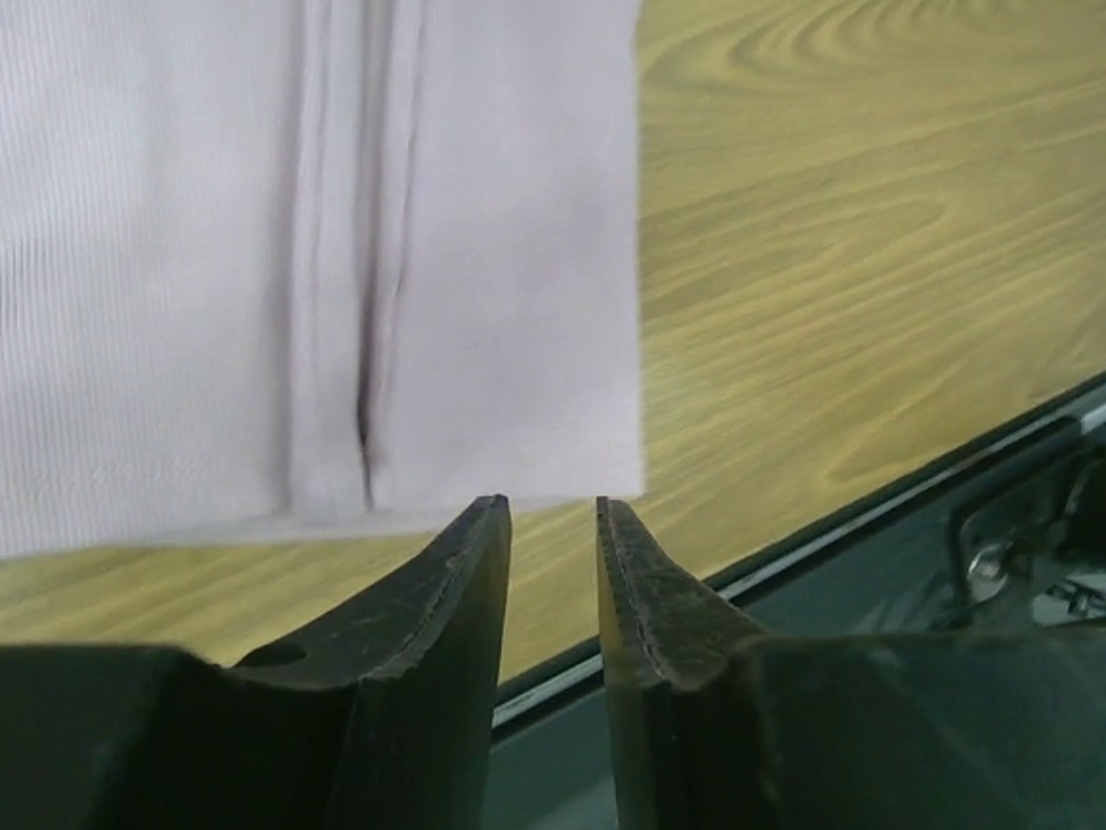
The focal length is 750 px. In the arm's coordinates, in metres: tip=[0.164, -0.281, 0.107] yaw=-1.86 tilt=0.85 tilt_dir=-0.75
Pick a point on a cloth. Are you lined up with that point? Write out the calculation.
Cloth: pixel (302, 210)
Spot straight below the gripper: (422, 441)
Error right in the image ~ -0.033 m
Error up in the image ~ 0.068 m
Image right, in the arm's axes = (cos(yaw), sin(yaw)) = (cos(-1.86), sin(-1.86)) = (-0.285, -0.958)
Image up, in the arm's axes = (-sin(yaw), cos(yaw)) = (0.958, -0.285)
Move = error right * image right + error up * image up = -0.033 * (-0.285, -0.958) + 0.068 * (0.958, -0.285) = (0.075, 0.012) m
Target = tip + move = (0.164, -0.281) + (0.075, 0.012) = (0.239, -0.269) m
Distance to move = sqrt(0.075**2 + 0.012**2) = 0.076 m
Lined up (within 0.02 m)? 0.076 >= 0.02, so no
